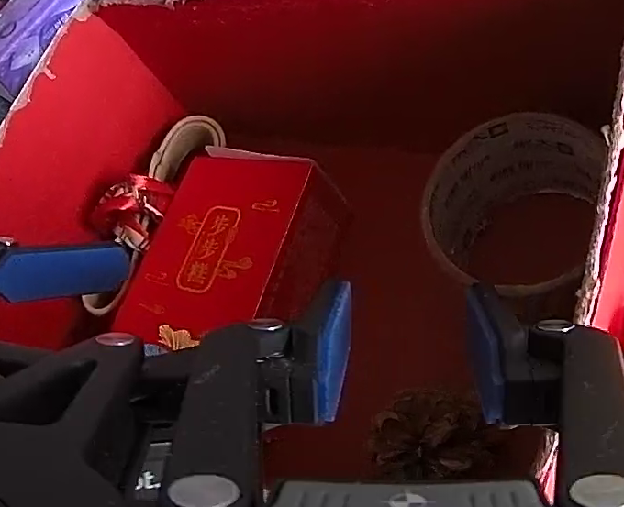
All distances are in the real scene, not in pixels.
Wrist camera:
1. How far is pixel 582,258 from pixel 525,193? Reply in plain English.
Looks like 4.4 centimetres.
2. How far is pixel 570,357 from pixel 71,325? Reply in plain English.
Looks like 33.8 centimetres.
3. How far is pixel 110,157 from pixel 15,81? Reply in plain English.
Looks like 27.5 centimetres.
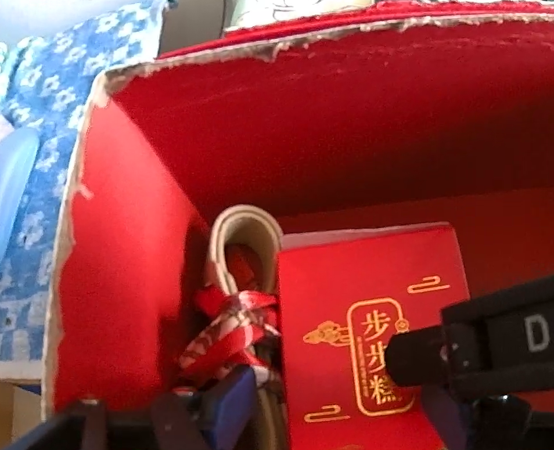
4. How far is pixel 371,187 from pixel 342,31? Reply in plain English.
Looks like 10.4 centimetres.
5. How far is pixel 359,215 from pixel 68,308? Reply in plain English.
Looks like 16.9 centimetres.
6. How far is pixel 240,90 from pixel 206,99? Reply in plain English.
Looks like 1.4 centimetres.
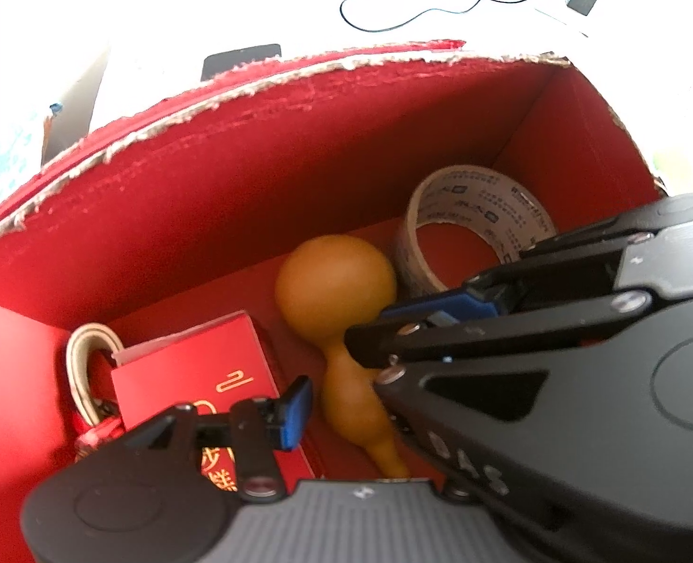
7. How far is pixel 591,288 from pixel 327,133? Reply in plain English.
Looks like 10.2 centimetres.
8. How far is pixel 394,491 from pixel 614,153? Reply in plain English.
Looks like 14.3 centimetres.
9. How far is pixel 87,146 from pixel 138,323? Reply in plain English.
Looks like 13.5 centimetres.
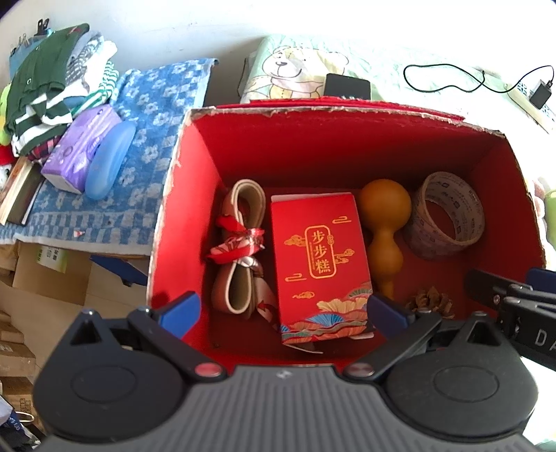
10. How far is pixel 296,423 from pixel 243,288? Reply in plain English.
Looks like 18.1 centimetres.
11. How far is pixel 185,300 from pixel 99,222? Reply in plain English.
Looks like 30.4 centimetres.
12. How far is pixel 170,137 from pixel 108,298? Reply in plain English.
Looks like 104.1 centimetres.
